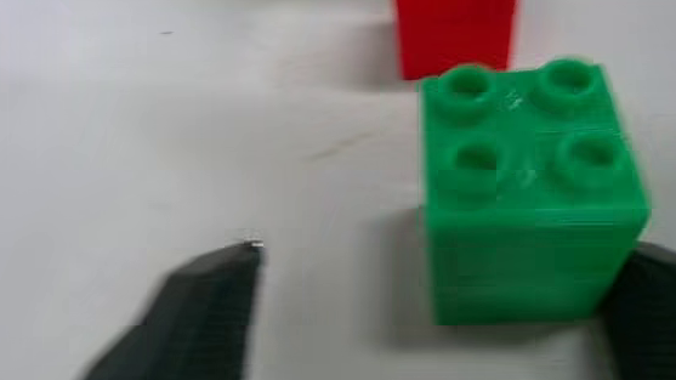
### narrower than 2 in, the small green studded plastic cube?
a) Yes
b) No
a)

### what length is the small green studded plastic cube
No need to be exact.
2 in

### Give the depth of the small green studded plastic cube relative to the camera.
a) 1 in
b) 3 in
b)

